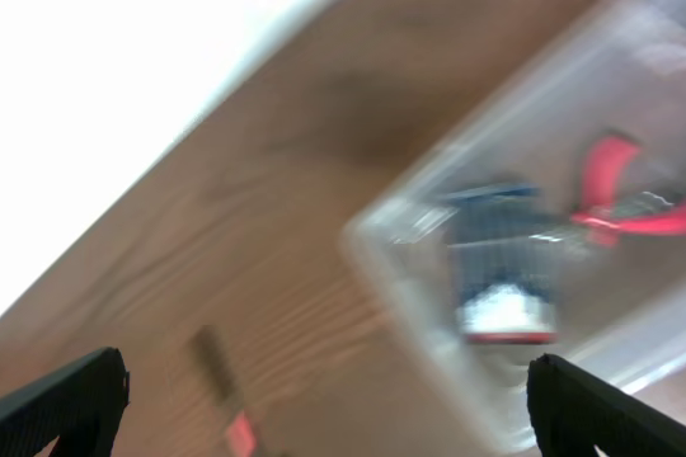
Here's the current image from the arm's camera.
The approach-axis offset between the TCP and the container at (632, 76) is 29.6 centimeters.
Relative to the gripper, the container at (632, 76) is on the right.
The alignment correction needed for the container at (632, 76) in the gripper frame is 25.7 centimeters to the right and 3.6 centimeters up.
